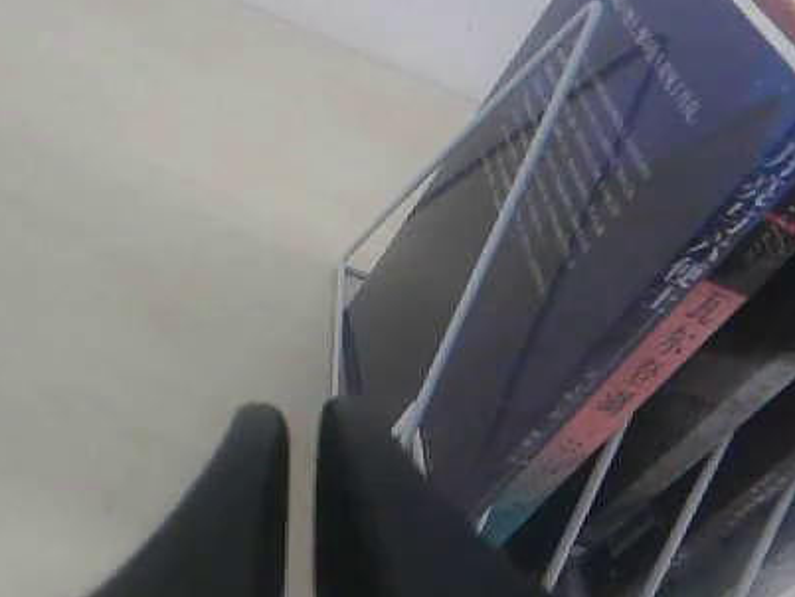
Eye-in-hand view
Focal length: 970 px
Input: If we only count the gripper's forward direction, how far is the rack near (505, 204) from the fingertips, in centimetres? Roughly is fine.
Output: 22 centimetres
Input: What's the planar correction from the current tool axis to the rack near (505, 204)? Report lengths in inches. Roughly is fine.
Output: right: 3 inches, then down: 1 inch
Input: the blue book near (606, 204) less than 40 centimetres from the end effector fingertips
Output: yes
